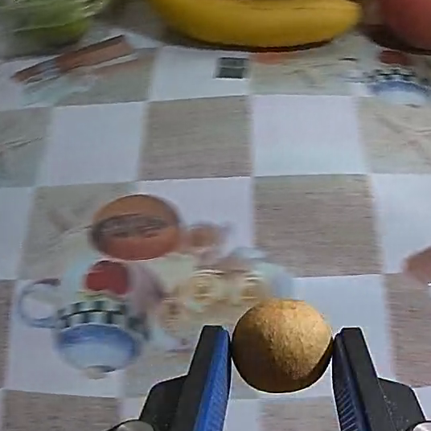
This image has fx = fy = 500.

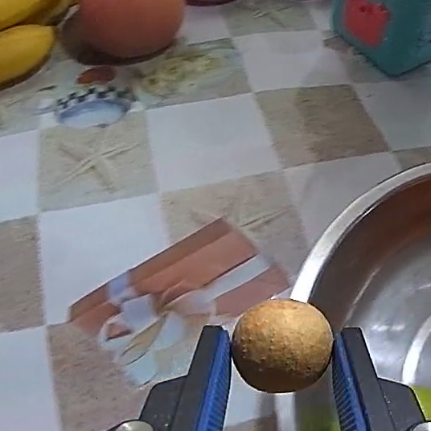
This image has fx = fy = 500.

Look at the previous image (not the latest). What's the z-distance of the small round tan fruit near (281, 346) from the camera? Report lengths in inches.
4.4

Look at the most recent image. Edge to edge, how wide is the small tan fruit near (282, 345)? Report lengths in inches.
1.0

